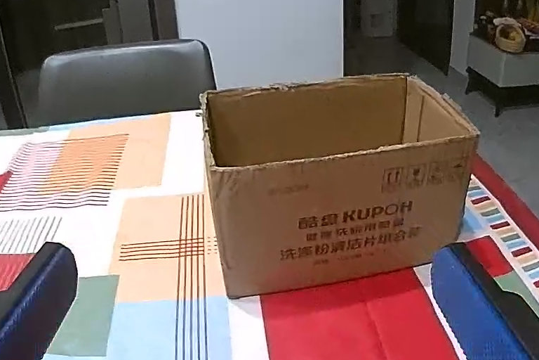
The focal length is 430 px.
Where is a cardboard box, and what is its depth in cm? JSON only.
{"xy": [338, 179], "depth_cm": 33.0}
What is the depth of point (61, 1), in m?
3.175
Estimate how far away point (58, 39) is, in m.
3.301
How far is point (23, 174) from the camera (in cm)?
61.2
